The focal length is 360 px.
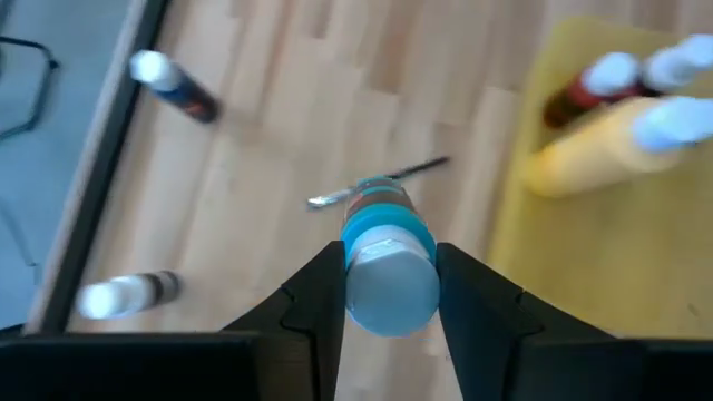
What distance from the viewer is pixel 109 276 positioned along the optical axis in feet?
1.228

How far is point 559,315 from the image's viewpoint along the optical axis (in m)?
0.064

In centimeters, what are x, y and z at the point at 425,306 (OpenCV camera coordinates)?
(1.7, 2.7, 9.5)

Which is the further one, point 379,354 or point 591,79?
point 379,354

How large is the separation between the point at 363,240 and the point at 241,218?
296mm

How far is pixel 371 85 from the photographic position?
384mm

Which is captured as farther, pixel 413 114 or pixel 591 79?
pixel 413 114

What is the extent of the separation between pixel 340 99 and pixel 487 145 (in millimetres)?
161

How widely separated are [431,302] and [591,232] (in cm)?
33.4

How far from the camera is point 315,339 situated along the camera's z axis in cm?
6.3

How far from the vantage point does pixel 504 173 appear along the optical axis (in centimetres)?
36.6

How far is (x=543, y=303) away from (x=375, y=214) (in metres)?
0.058

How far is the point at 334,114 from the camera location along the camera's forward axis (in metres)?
0.383

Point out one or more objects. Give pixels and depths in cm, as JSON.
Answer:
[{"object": "small teal paint bottle", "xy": [388, 262], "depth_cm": 9.4}]

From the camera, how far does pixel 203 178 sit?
38.2 centimetres

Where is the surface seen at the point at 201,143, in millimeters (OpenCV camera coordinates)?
(-170, -65, 387)

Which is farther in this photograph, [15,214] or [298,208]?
[15,214]

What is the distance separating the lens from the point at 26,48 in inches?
53.36
